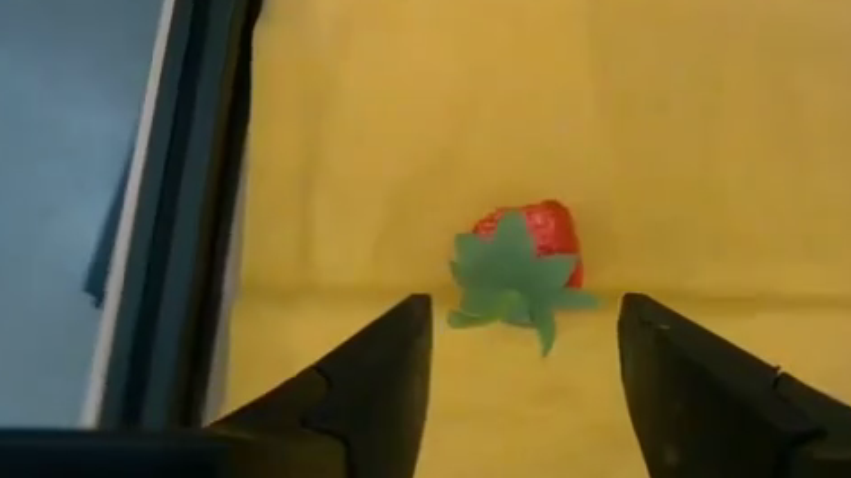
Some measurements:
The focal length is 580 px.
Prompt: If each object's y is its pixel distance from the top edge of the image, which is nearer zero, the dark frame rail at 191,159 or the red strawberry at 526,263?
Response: The dark frame rail.

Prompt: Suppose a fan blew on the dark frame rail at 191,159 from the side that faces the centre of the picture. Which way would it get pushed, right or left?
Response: Left.

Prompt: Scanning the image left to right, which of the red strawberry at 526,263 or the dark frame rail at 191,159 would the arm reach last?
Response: The red strawberry.

